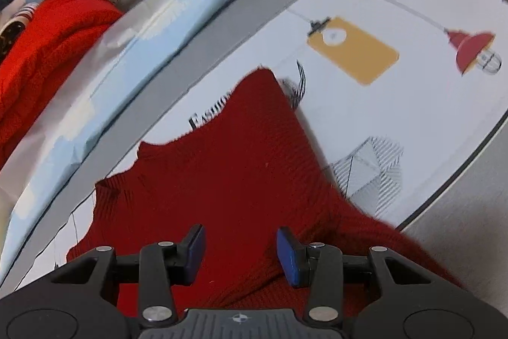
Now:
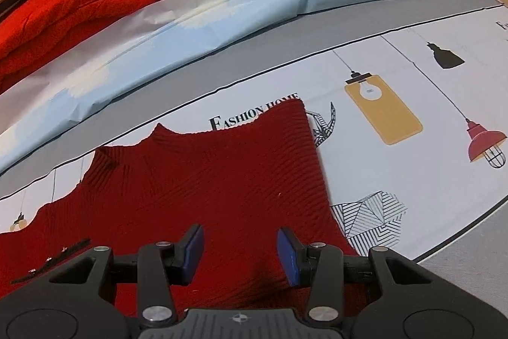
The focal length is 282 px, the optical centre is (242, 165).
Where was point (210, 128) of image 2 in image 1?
[190, 129]
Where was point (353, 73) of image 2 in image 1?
[313, 24]
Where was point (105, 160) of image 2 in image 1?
[106, 191]
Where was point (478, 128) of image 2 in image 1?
[460, 35]
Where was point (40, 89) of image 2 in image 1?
[40, 144]
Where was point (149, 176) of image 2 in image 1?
[146, 194]
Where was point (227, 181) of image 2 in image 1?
[210, 176]
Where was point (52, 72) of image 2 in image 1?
[45, 124]
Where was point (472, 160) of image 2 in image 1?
[463, 72]
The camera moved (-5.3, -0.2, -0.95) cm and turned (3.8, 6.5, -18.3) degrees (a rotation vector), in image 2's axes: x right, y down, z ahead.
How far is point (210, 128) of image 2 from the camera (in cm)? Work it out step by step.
Match in image 1: (190, 129)
Lens distortion: small
Corrected for the turn = (190, 129) rotated by (-3.8, -6.5, 18.3) degrees = (169, 127)
Shift in x = 169 - 210 = -41 px
Pixels from centre = 169 - 242 = -73 px
Depth = (focal length * move right - pixels from centre * move ahead) / shift = (282 * (-5.3) - (-73) * (-0.95)) / (-41) = (-1494.6 - 69.35) / (-41) = -1563.95 / (-41) = 38.1 cm
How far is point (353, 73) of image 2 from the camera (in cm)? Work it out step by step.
Match in image 1: (313, 24)
Lens distortion: too large to triangulate
Estimated depth ≈ 37.3 cm
